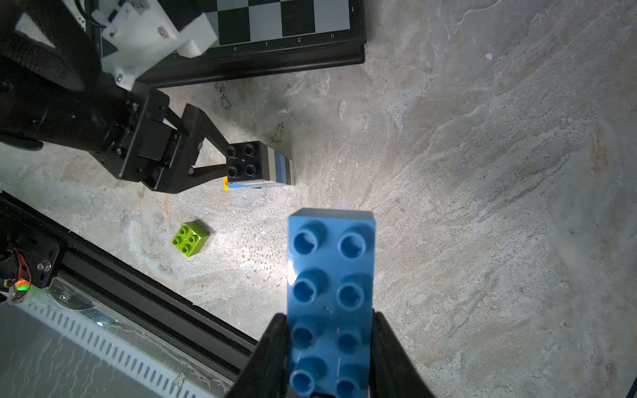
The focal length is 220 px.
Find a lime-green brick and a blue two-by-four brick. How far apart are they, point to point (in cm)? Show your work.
Lime-green brick: pixel (191, 236), depth ≈ 30.1 cm
Blue two-by-four brick: pixel (330, 236), depth ≈ 7.4 cm
Gap in the image plane ≈ 18.5 cm
Depth gap = 30.1 − 7.4 = 22.7 cm
Distance = √(gap in the image plane² + depth gap²) = √(18.5² + 22.7²) = 29.3 cm
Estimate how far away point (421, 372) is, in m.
0.307
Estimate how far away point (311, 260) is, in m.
0.075
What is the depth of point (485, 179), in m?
0.292
